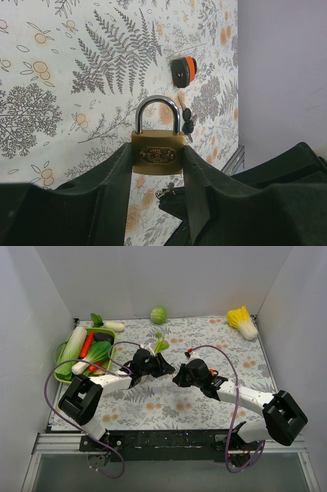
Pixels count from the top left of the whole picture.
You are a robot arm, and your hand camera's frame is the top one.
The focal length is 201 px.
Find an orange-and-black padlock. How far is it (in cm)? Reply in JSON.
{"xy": [184, 70], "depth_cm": 31.2}
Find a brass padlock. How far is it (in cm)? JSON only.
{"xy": [157, 146], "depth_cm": 13.7}
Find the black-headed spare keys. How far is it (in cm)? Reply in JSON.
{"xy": [186, 122], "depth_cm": 37.2}
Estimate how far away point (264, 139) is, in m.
0.645
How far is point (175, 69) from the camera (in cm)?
31.9
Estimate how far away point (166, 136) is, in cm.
13.5
